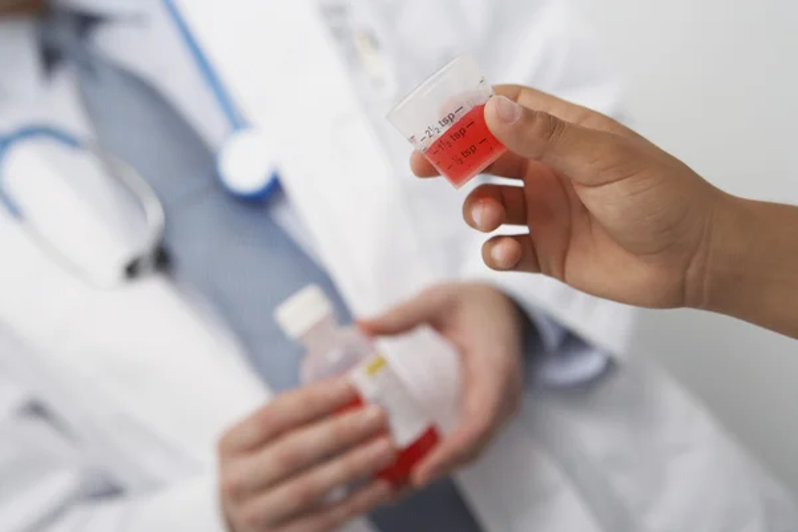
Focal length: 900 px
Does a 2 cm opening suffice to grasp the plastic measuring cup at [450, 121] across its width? no
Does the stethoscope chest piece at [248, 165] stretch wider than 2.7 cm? yes
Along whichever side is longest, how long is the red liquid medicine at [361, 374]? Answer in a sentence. Lengthwise, the red liquid medicine at [361, 374] comes in at around 0.11 m.
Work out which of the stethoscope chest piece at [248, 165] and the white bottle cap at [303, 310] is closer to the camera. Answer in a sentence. The stethoscope chest piece at [248, 165] and the white bottle cap at [303, 310] differ in depth, and the closer of them is the white bottle cap.
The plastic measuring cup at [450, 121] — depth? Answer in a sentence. The distance from the camera to the plastic measuring cup at [450, 121] is 0.35 m.
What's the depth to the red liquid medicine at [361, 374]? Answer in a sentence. From where the picture was taken, the red liquid medicine at [361, 374] is about 0.48 m away.
